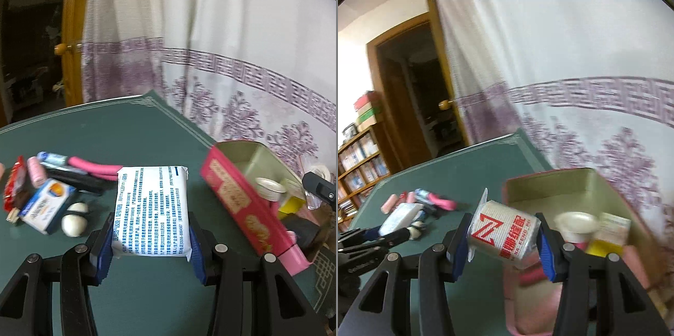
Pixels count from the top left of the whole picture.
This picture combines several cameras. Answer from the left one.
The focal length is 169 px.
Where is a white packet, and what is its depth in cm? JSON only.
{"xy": [151, 210], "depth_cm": 10.7}
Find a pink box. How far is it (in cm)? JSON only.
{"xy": [245, 207], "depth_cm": 20.5}
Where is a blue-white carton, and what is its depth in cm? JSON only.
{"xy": [47, 204], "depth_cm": 20.7}
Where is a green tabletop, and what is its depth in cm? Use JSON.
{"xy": [99, 133], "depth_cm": 38.3}
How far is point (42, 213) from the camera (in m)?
0.20
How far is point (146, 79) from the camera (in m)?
0.56
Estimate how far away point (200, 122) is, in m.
0.44
